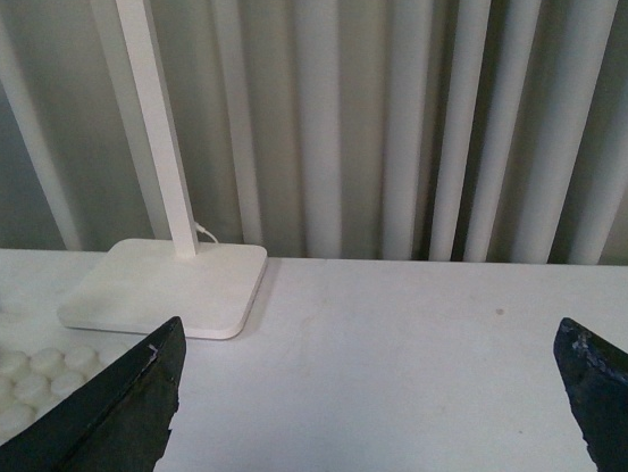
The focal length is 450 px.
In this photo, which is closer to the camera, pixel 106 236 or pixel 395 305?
pixel 395 305

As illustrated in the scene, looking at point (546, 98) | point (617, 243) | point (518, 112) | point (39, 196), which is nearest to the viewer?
point (546, 98)

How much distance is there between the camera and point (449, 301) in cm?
51.7

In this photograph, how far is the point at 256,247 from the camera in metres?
0.591

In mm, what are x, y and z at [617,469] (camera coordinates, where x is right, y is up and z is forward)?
(55, -42, 81)

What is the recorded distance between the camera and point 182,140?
0.600 metres

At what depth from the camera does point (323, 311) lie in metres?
0.508

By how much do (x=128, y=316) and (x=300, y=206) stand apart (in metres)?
0.265

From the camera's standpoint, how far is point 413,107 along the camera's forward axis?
50.9 centimetres

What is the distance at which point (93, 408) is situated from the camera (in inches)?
2.81

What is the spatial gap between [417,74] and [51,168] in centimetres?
49.2

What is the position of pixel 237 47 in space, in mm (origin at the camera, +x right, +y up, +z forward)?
(-85, 212, 504)

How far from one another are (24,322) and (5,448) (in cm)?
52.4

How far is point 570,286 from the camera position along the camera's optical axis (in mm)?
533

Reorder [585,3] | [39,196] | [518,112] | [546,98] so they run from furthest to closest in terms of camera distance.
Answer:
[39,196] > [518,112] > [546,98] > [585,3]

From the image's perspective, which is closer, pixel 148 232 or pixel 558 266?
pixel 558 266

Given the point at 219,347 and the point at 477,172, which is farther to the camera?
the point at 477,172

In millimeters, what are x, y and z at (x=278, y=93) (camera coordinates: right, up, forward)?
(-43, 173, 550)

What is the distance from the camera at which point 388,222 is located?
607mm

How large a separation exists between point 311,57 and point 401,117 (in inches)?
4.85

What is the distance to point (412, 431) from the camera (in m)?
0.374

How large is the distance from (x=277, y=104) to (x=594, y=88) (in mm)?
351

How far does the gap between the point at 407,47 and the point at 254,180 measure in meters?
0.246
